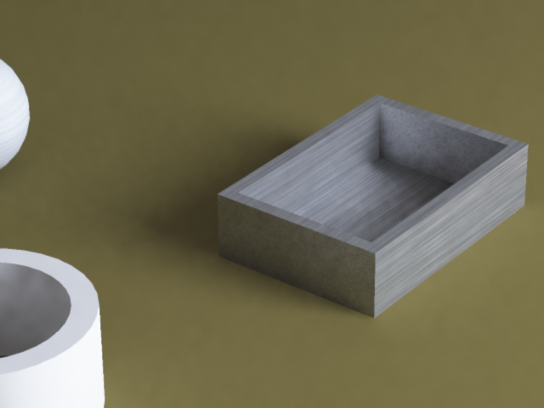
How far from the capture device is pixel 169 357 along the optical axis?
0.907 meters

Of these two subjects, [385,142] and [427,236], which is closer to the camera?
[427,236]

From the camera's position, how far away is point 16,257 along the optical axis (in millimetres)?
888

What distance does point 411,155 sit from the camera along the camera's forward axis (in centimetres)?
104.5

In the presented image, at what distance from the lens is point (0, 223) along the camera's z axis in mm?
1010

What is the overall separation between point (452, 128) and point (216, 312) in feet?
0.542

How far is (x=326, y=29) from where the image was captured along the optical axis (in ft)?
3.942

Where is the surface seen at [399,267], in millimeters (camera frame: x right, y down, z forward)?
(57, 29, 937)

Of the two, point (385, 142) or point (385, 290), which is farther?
point (385, 142)

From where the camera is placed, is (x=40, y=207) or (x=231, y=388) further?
(x=40, y=207)

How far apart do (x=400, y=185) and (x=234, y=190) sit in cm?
10.5

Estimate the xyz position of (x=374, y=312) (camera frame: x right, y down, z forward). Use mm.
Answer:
(46, 49, 931)

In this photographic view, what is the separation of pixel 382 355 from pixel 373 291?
33 mm

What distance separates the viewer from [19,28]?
1.206m

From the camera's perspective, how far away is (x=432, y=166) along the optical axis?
1039 mm

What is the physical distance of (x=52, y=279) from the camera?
0.875 metres

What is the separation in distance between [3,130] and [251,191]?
13.2 cm
